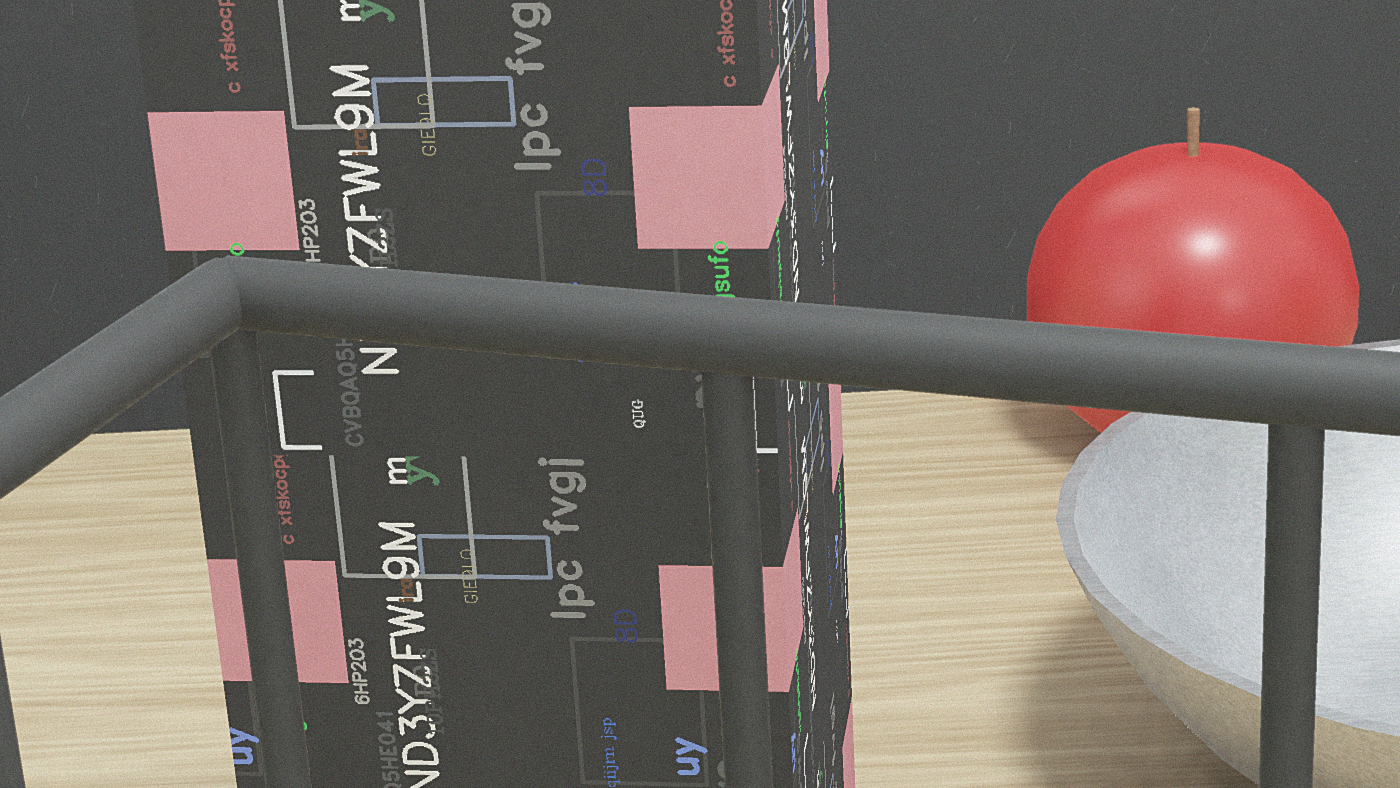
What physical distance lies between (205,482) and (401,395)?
2.7 centimetres

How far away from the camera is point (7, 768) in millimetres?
235

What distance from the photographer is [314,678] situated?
34.2 centimetres

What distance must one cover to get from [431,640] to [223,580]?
0.086 feet

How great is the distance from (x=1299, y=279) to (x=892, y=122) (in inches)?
13.97

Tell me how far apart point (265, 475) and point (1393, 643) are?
307 mm

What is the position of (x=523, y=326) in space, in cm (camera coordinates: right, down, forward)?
(-1.6, -0.6, 25.2)

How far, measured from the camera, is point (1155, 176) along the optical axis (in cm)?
59.7

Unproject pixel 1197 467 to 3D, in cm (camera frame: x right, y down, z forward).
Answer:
(9.3, 1.4, 52.8)

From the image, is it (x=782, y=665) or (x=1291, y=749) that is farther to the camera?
(x=782, y=665)

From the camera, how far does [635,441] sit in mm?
324

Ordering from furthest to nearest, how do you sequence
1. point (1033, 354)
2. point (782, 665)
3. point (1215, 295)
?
point (1215, 295) → point (782, 665) → point (1033, 354)

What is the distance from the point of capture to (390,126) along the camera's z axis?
1.028 ft

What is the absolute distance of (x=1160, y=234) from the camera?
58.6cm

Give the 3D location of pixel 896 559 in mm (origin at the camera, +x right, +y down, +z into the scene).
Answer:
(41, 34, 580)

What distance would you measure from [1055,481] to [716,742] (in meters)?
0.285

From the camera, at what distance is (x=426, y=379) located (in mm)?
325

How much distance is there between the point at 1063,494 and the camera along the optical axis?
1.609ft

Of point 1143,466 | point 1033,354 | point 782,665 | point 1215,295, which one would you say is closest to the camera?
point 1033,354

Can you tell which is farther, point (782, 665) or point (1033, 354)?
point (782, 665)

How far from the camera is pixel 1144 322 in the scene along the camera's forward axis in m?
0.585

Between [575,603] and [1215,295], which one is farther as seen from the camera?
[1215,295]

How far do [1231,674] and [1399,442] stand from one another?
133mm
